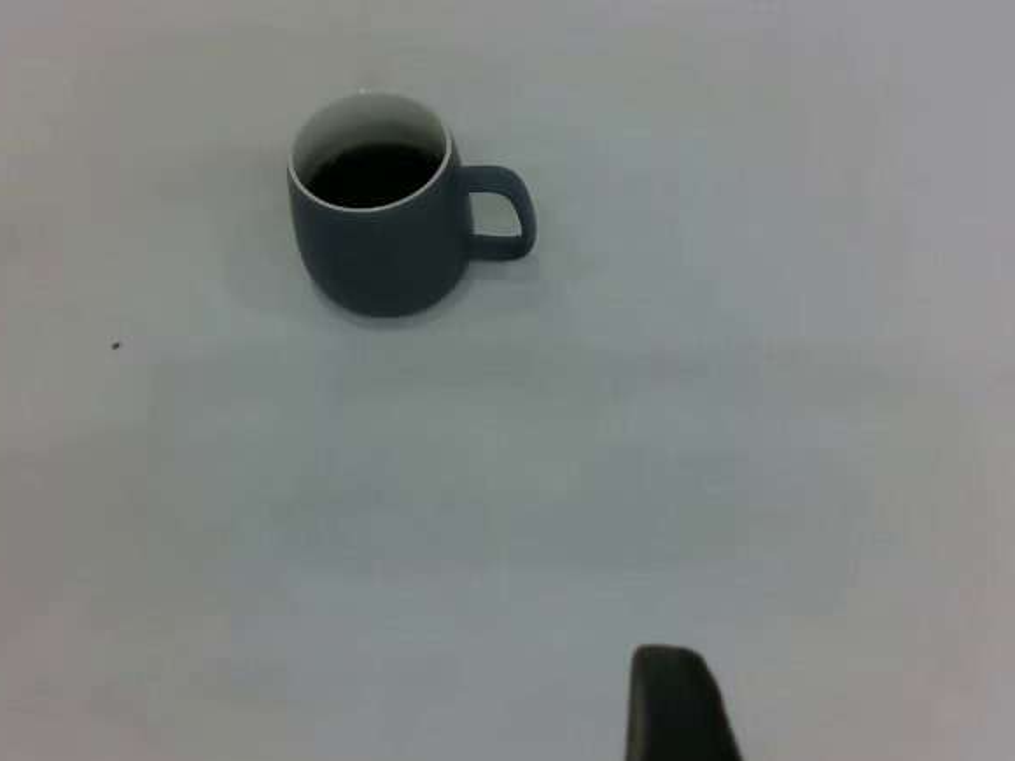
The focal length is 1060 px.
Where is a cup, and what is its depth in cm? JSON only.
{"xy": [387, 261], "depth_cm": 53.1}
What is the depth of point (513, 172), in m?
0.57
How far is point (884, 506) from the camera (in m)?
0.51
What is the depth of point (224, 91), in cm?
66.8
